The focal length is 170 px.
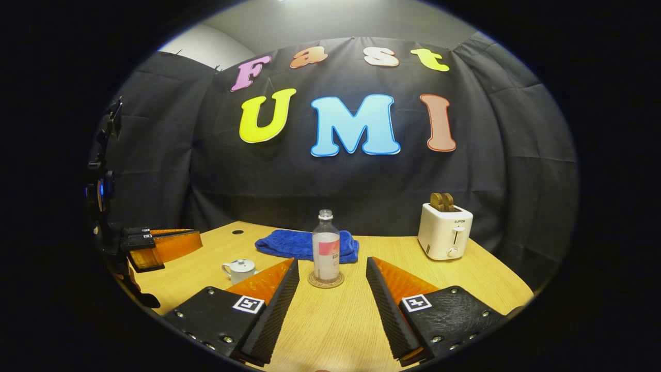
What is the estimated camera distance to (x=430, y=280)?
0.284 m

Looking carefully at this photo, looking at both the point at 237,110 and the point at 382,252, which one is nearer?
the point at 382,252

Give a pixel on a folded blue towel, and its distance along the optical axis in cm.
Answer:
[289, 244], 50.5 cm

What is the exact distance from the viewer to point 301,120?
0.685 metres

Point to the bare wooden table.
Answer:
[335, 325]

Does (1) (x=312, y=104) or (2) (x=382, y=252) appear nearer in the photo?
(2) (x=382, y=252)

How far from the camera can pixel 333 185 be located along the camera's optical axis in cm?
66.8

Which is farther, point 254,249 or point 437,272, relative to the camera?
point 254,249

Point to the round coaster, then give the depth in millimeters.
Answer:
(326, 280), 329 millimeters

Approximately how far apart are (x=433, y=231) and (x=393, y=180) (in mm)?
281

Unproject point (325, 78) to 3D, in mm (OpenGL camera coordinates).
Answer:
(-28, 627, -647)

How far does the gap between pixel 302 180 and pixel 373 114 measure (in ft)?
1.421

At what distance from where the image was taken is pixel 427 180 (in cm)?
56.9

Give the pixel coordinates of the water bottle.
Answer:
[326, 248]

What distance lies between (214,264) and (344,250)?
41.2 cm

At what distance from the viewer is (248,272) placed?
0.269 meters

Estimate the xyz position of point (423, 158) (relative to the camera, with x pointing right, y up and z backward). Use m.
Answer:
(0.359, 0.138, -0.566)

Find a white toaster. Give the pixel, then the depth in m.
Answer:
(444,233), 0.347 m

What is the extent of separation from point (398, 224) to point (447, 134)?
47.2cm

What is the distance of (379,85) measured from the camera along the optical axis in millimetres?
585

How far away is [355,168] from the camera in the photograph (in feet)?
2.100

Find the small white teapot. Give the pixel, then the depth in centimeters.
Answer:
(240, 269), 26.7 centimeters

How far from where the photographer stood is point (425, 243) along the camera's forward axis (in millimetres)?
443
